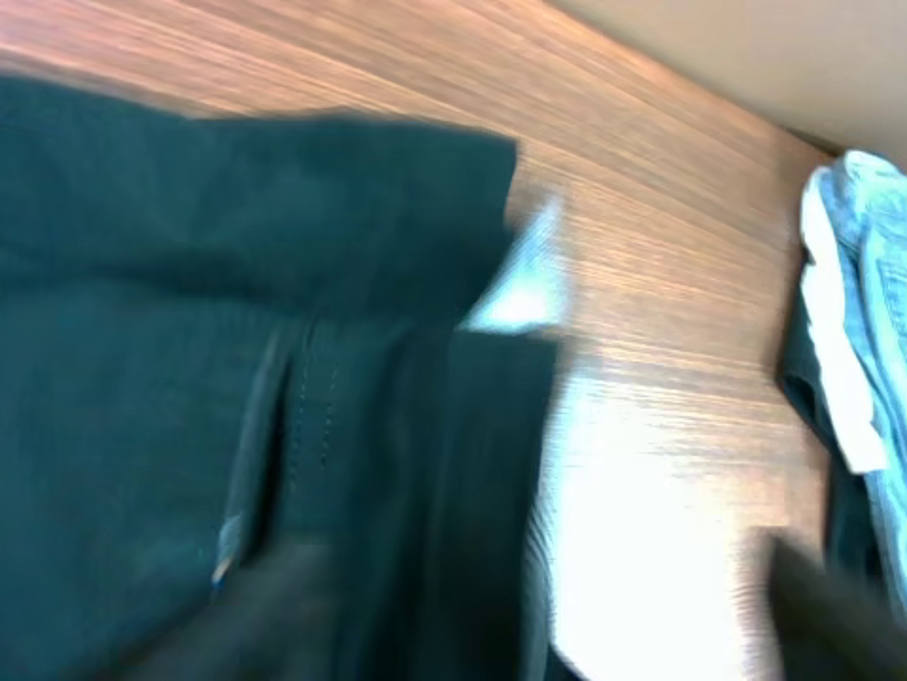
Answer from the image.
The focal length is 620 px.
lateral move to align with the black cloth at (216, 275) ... 4.5in left
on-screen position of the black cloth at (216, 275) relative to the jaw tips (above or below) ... above
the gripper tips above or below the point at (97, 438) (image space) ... below
